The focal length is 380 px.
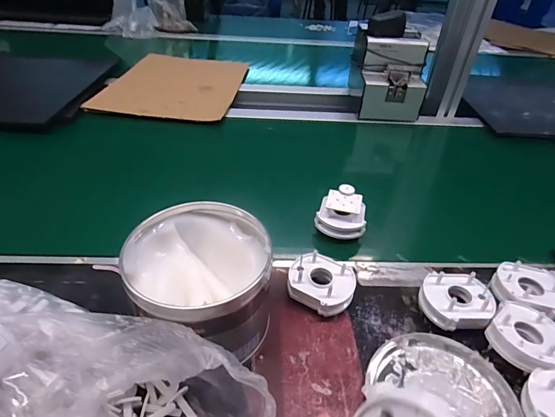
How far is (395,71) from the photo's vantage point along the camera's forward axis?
0.746 meters

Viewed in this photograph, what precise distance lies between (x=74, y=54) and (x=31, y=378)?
125.3 centimetres

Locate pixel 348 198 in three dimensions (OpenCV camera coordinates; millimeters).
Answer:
(93, -13, 497)

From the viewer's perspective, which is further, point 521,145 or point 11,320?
point 521,145

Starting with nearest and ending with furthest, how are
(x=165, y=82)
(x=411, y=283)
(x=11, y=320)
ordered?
1. (x=11, y=320)
2. (x=411, y=283)
3. (x=165, y=82)

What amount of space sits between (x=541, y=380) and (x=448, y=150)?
648 millimetres

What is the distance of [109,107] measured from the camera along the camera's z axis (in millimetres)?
747

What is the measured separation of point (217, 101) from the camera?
2.625 ft

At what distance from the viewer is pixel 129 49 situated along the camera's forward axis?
4.021 ft

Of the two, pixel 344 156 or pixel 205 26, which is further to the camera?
pixel 205 26

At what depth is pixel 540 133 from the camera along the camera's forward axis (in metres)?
0.773

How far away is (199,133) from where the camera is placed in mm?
782

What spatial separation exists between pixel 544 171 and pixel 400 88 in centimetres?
37.8

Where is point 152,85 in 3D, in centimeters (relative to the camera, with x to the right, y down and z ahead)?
(-28.2, -27.7, 85.6)

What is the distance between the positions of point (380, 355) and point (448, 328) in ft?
0.256

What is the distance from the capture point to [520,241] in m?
0.927

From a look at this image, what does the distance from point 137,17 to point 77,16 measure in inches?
13.86

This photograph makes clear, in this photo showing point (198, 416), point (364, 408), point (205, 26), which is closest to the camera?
point (364, 408)

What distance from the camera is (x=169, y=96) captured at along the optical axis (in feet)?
2.660

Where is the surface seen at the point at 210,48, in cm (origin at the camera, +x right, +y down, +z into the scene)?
(-27.2, -64.8, 153.7)

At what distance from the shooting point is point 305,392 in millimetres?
336

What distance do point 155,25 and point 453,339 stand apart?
3.942ft

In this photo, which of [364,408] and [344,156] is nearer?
[364,408]
